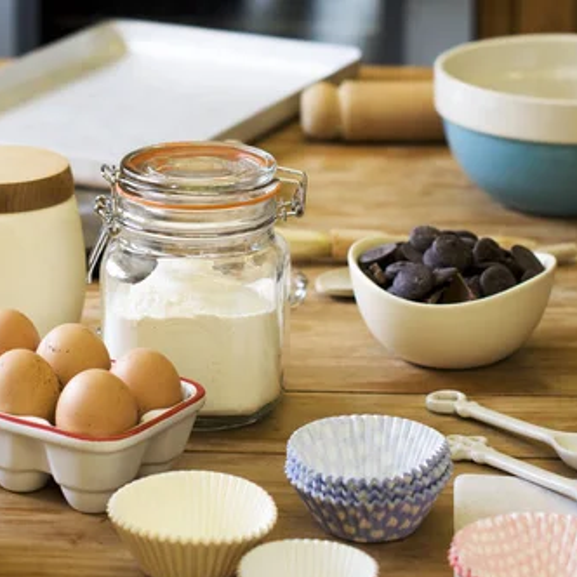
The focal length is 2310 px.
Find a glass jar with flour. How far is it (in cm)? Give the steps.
Position in the image: (202, 268)
Opposite edges: (174, 143), (237, 424)
Size in the image = √((237 − 174)² + (424 − 143)²) = 288 px
True size ≈ 16.8 cm
Distance from the camera = focal length × true size ÷ size in the image = 2310 × 16.8 ÷ 288 = 134.8 cm
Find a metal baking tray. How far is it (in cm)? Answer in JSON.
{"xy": [124, 92], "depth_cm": 195.3}
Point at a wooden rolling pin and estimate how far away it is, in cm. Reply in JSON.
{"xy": [426, 124], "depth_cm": 192.1}
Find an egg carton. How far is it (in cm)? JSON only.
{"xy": [87, 456], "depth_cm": 124.9}
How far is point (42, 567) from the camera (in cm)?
122.1
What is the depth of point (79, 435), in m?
1.247
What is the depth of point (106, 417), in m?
1.249
